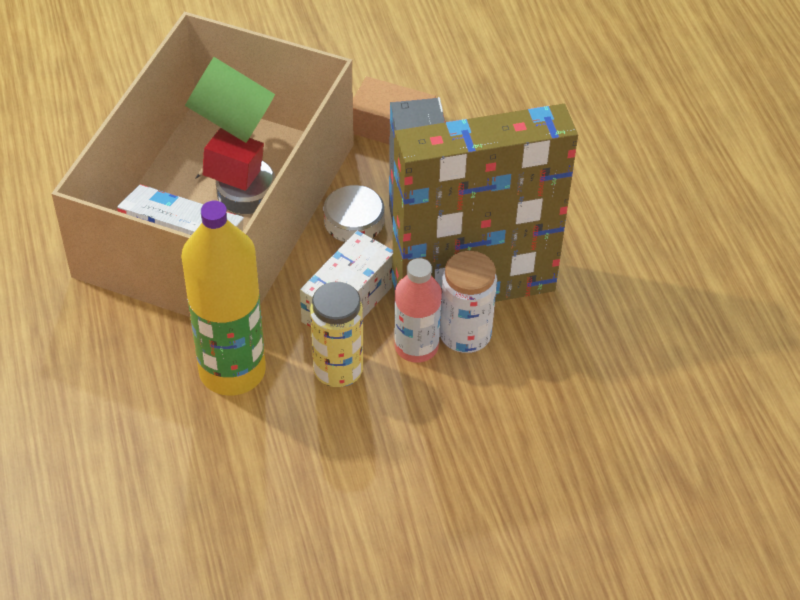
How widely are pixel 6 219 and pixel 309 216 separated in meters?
0.43

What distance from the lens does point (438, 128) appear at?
1909mm

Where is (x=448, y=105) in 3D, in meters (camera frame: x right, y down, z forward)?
(0.073, -0.294, 2.366)

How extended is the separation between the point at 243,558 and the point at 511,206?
21.65 inches

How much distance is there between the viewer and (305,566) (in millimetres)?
1876

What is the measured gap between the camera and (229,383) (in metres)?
2.01

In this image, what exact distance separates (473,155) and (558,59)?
1.964 feet

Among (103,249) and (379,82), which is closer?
(103,249)

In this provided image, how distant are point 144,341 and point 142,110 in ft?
1.11

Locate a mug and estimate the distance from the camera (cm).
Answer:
(230,99), 212.5 cm

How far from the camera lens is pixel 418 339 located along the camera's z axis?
2027 millimetres

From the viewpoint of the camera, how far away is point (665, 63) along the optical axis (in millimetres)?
2431

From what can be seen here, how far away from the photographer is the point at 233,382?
2.01 m

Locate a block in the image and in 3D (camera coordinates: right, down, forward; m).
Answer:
(232, 159), at (-0.231, -0.194, 2.161)

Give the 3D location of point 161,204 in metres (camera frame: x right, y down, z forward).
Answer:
(-0.319, -0.128, 2.097)

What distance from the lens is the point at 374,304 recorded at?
2.12m

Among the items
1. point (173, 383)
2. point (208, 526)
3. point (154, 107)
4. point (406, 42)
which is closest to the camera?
point (208, 526)

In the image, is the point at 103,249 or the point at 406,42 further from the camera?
the point at 406,42

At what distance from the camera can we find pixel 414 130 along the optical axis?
1906 mm
